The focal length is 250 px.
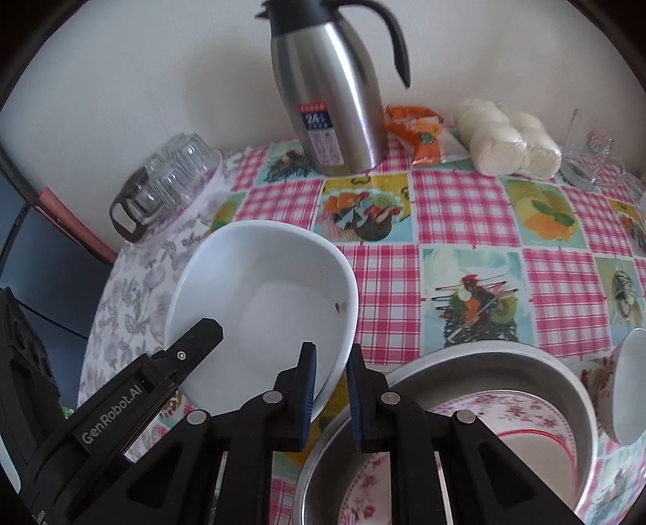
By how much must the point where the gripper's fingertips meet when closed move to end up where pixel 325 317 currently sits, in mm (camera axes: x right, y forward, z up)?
(-2, 27, 16)

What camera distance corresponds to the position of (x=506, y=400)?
12.0 centimetres

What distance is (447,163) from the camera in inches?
11.17

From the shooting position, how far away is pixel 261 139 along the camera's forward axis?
0.44 metres

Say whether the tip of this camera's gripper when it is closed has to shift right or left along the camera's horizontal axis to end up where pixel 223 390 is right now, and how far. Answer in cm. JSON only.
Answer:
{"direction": "left", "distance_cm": 6.5}

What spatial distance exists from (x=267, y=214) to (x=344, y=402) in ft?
0.82

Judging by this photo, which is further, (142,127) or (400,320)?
(142,127)

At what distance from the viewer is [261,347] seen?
0.17 metres

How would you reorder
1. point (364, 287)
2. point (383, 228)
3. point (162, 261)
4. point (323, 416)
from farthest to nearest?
point (162, 261) > point (383, 228) > point (364, 287) > point (323, 416)

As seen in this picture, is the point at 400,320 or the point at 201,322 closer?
the point at 201,322

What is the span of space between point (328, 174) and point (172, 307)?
0.908 ft

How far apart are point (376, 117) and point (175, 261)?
1.194 feet

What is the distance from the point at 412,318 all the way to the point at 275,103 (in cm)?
43.4

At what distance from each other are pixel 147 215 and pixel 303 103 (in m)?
0.39

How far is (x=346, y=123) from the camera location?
0.816ft

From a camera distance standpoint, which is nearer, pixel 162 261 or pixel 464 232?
pixel 464 232

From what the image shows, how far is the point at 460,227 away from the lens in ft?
0.78

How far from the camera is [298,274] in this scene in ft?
0.51

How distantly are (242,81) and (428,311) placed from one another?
18.98 inches

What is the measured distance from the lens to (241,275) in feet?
0.52

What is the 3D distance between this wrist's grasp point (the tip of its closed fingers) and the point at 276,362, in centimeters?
5.1

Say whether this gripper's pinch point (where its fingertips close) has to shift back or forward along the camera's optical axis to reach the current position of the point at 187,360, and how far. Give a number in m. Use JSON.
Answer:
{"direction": "back", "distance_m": 0.020}

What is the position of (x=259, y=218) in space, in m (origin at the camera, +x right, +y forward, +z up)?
(-0.092, 0.319, 0.090)

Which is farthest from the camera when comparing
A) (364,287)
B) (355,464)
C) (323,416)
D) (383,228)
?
(383,228)

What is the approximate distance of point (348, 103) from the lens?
0.23 m

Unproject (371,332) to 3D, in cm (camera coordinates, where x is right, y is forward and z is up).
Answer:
(4.0, 21.9, -4.3)

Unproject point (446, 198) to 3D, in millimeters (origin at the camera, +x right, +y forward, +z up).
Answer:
(142, 258, 103)
